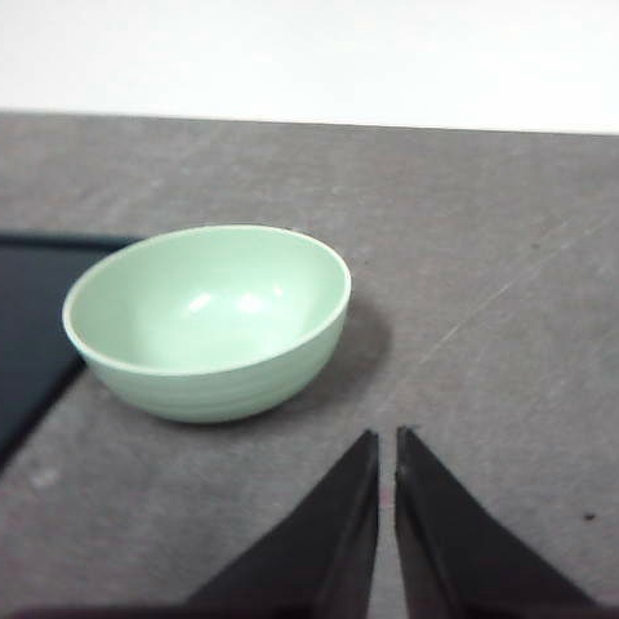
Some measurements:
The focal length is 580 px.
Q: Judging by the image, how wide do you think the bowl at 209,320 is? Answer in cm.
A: 12.4 cm
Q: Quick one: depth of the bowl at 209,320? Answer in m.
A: 0.359 m
